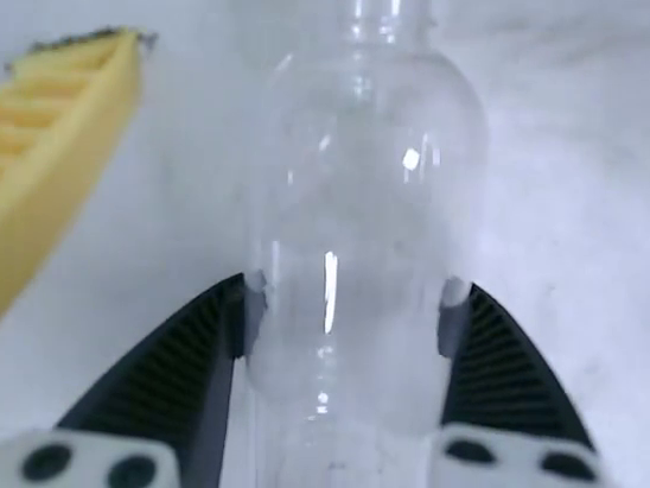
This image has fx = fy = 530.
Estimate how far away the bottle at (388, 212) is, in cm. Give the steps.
Physical size ≈ 5.2 cm
Edges: (249, 205), (478, 217)
Size in pixels = √((478 − 249)² + (217 − 205)²) = 229 px
Depth = focal length × physical size / size in pixels = 530 × 5.2 / 229 = 12.0 cm
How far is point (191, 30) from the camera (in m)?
0.11
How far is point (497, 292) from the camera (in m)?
0.13
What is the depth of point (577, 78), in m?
0.11
